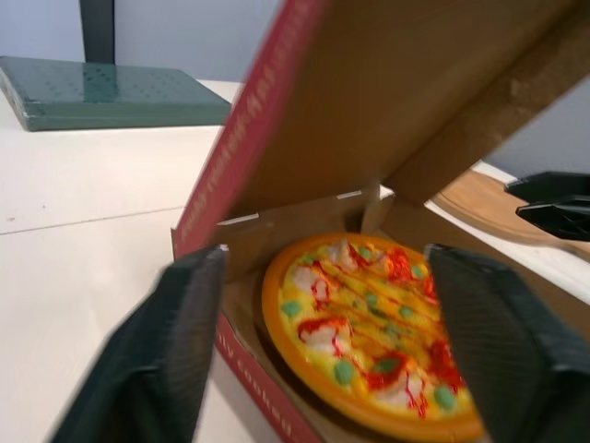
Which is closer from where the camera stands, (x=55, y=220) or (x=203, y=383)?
(x=203, y=383)

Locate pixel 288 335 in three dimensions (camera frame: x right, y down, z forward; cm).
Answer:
(-0.4, 6.1, 19.4)

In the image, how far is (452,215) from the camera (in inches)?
17.15

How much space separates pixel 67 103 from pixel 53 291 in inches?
9.67

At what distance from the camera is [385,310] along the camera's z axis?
0.230 metres

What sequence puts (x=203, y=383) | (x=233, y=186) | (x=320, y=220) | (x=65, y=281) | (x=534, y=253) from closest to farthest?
(x=203, y=383) < (x=233, y=186) < (x=65, y=281) < (x=320, y=220) < (x=534, y=253)

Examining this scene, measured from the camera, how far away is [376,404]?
0.554 feet

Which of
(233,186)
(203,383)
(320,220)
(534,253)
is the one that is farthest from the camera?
(534,253)

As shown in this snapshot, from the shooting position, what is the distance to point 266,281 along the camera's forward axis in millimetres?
226

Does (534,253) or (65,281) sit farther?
(534,253)

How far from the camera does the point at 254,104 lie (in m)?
0.125

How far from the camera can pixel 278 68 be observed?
0.113m

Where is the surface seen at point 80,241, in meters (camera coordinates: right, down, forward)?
(-0.150, 0.013, 0.250)

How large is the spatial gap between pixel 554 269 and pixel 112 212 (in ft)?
1.475

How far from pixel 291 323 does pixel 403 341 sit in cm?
6.5

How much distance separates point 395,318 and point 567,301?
5.26 inches

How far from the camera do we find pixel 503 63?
0.232 metres

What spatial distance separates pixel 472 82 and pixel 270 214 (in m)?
0.159

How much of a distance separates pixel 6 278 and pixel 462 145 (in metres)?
0.321

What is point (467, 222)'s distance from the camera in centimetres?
42.7

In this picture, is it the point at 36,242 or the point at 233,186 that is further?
the point at 36,242

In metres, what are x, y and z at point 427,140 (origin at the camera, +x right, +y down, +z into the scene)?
(0.106, -0.066, 0.294)

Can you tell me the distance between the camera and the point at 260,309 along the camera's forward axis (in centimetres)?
23.9
